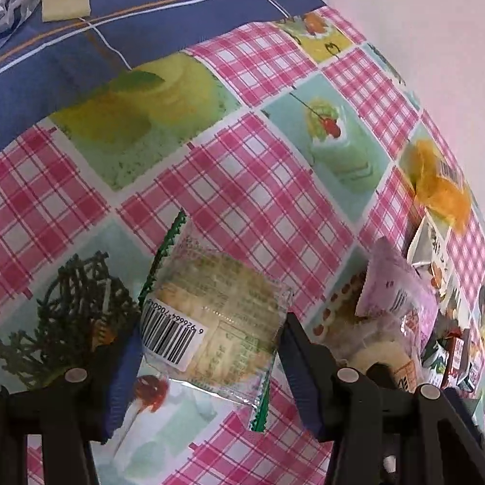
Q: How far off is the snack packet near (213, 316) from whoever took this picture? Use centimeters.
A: 10.3
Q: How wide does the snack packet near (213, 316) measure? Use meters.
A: 0.054
